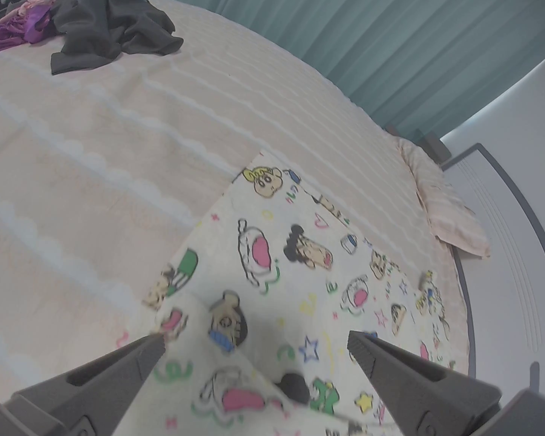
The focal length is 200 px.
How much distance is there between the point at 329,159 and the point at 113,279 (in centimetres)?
35.9

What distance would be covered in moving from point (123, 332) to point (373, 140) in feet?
2.77

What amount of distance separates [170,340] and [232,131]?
9.18 inches

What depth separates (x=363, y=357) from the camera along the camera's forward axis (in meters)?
0.07

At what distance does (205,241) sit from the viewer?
146 mm

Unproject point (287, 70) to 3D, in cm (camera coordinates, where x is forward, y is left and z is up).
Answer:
(58.2, -6.0, 50.0)

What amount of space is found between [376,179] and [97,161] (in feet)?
1.73

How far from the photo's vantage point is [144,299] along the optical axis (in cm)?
10.3

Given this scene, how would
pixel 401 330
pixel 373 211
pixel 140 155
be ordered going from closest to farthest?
pixel 140 155 → pixel 401 330 → pixel 373 211

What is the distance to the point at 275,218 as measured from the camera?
0.658 ft

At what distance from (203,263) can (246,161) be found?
5.22 inches

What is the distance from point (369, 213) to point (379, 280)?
0.417 feet

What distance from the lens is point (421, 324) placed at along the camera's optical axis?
276 mm

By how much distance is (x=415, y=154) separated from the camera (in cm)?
84.5

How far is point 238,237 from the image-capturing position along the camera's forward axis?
164mm

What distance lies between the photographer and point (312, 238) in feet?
0.71

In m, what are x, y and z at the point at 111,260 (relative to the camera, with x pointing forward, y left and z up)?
(0.103, 0.108, -0.026)

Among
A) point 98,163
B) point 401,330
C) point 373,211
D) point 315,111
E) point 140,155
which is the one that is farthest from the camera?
point 315,111

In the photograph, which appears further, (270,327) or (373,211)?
(373,211)

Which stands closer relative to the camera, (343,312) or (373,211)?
(343,312)

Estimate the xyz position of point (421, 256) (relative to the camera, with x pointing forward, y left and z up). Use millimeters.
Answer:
(409, -365, -83)

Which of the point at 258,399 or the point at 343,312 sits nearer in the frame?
the point at 258,399

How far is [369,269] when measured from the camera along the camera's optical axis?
251 mm
